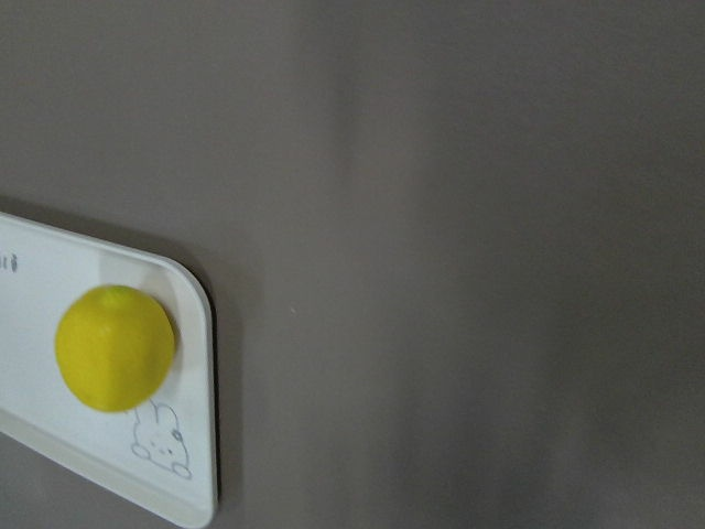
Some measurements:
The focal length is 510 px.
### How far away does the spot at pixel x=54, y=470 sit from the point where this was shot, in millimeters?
The camera is 470 millimeters from the spot at pixel x=54, y=470.

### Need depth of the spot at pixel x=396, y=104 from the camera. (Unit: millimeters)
Around 228 millimeters.

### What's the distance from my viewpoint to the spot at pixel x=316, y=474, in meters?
It's about 0.325 meters away.

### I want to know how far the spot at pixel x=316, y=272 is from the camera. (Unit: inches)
It's roughly 10.9 inches from the lens.

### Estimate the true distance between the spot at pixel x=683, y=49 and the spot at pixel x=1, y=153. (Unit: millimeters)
roughly 408 millimeters

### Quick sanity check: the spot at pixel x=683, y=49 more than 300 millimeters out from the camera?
No.

